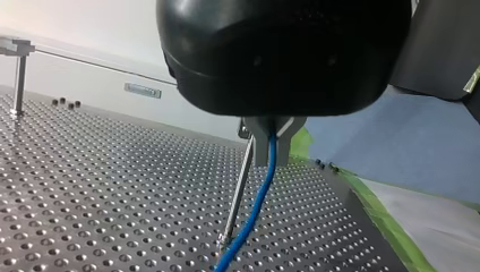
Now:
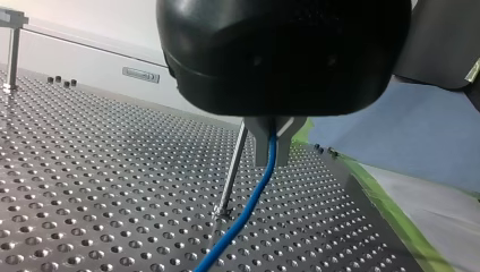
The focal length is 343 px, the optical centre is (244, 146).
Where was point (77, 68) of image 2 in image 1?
[79, 87]
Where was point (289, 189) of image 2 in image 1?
[291, 211]
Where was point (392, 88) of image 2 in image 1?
[390, 99]
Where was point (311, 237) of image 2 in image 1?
[314, 263]
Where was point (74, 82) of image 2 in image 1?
[78, 103]
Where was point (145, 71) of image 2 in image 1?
[147, 87]
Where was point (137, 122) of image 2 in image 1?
[141, 145]
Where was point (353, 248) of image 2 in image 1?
out of view
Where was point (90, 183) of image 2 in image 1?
[98, 214]
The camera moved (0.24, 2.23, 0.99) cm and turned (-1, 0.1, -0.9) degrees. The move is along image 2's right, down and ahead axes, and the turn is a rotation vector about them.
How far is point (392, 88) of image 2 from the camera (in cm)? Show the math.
Match in image 1: (390, 99)
Lens distortion: small
Without the rotation = (390, 99) rotated by (1, -0.1, 0.9) degrees = (390, 95)
Disparity in y = 95 − 88 = 7 px, too small to triangulate
Depth by eye ≈ 110.2 cm
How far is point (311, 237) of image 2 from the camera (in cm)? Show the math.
Match in image 1: (314, 263)
Lens distortion: small
Without the rotation = (314, 263) rotated by (1, -0.1, 0.9) degrees = (311, 257)
Disparity in y = 257 − 237 = 20 px
Pixels from centre = 257 − 146 = 111 px
Depth = (focal length × move down − pixels from centre × move ahead) ÷ disparity = (343 × 2.23 − 111 × 0.99) ÷ 20 = (764.89 − 109.89) ÷ 20 = 655 ÷ 20 = 32.8 cm
